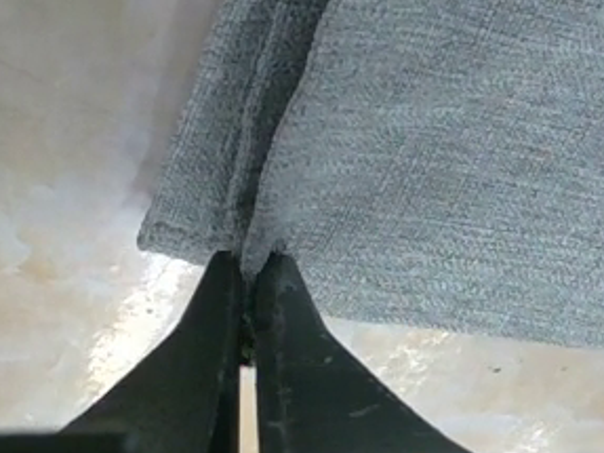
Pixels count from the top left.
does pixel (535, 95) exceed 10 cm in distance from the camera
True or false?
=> True
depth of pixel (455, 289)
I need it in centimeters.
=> I'd estimate 18.1 cm.
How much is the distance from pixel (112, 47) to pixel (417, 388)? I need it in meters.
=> Around 0.111 m.
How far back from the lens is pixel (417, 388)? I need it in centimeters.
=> Maybe 21.0 cm.
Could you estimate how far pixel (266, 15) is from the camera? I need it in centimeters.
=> Roughly 13.7 cm.
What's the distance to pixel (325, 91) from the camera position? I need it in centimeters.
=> 14.6 cm from the camera.
